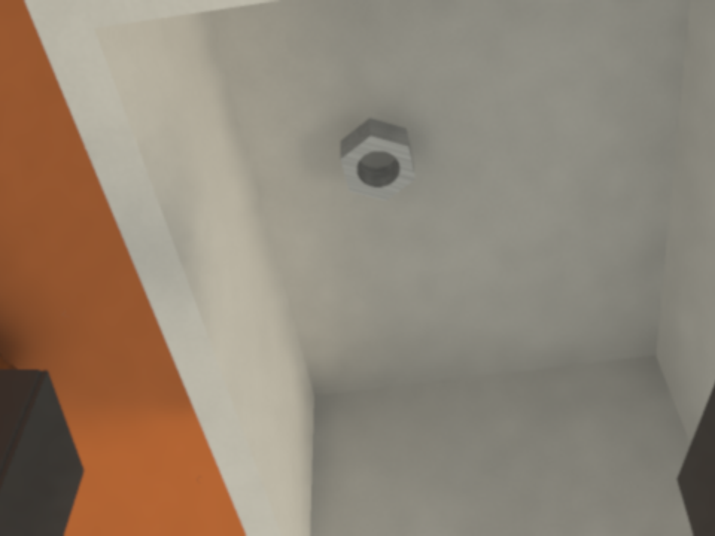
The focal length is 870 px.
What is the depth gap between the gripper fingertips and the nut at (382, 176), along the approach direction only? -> around 0.101 m
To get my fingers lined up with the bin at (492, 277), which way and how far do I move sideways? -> right: 0.030 m
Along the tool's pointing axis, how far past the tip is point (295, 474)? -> around 0.058 m
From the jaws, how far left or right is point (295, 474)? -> left: 0.021 m
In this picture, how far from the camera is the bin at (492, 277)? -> around 0.237 m
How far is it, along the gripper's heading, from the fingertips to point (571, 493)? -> around 0.061 m
